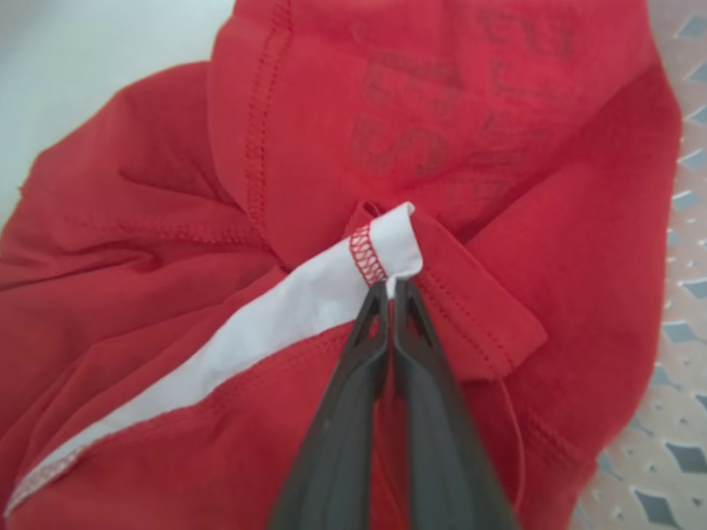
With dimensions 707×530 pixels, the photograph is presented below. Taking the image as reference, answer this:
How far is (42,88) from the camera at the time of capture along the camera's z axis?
13.5 centimetres

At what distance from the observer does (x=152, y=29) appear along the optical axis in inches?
5.55

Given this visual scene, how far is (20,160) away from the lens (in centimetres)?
13.9

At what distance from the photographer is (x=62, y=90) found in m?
0.138

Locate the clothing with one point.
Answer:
(137, 279)

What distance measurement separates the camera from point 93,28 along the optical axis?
13.6 centimetres

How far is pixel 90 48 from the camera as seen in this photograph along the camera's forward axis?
5.40 inches
